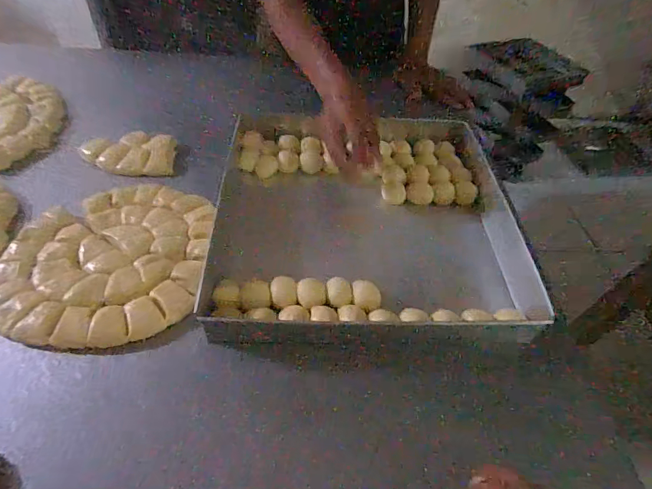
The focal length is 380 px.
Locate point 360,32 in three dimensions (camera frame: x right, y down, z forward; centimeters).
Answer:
(6.0, -37.2, 67.2)

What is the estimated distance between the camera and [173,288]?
0.496 m

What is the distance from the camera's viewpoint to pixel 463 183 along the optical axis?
2.129ft

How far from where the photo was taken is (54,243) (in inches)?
20.47

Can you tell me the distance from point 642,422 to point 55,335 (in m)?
0.574

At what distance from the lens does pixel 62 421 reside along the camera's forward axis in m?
0.398

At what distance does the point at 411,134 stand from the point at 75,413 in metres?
0.649

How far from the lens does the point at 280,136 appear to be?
69.1 centimetres

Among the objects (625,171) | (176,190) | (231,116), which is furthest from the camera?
(231,116)

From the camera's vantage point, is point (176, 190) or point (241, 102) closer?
point (176, 190)

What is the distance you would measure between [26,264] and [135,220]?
141 mm

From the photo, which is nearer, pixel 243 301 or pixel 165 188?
pixel 243 301

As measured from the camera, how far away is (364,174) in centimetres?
65.6

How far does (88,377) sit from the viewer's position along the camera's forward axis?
0.427m

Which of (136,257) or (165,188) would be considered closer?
(136,257)

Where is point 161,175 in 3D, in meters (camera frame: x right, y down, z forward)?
(-0.276, -0.116, 0.648)

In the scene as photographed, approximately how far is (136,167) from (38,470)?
1.471 feet

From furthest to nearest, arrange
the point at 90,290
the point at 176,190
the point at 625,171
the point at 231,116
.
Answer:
the point at 231,116, the point at 176,190, the point at 90,290, the point at 625,171

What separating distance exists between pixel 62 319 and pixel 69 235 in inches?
5.26

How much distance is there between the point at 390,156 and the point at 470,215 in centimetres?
17.5

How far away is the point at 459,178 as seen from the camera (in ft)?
2.150

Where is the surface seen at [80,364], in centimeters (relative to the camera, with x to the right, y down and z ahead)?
(-27.3, 13.4, 43.1)

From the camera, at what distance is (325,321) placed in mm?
469
